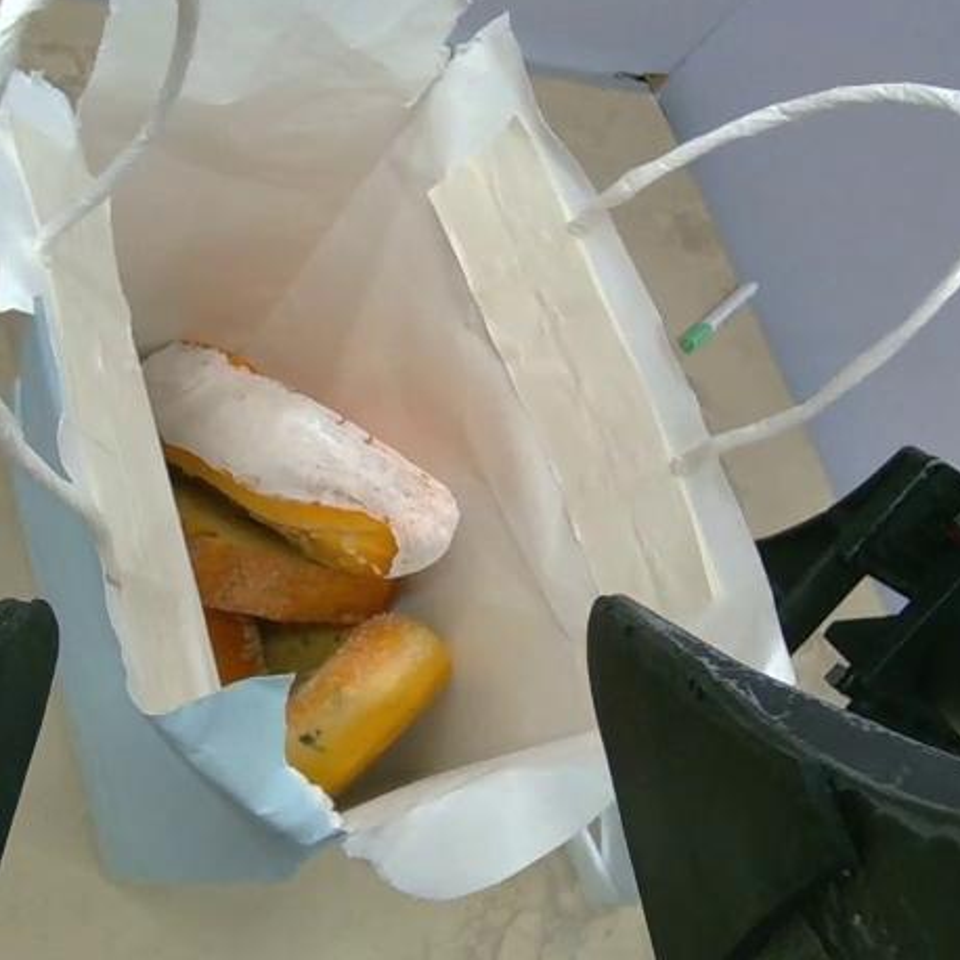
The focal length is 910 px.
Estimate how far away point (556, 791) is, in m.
0.188
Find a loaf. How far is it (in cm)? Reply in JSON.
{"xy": [254, 437], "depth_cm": 28.8}
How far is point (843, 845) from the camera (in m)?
0.072
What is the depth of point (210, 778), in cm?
17.0
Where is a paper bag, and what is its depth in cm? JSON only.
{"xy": [309, 200], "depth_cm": 32.3}
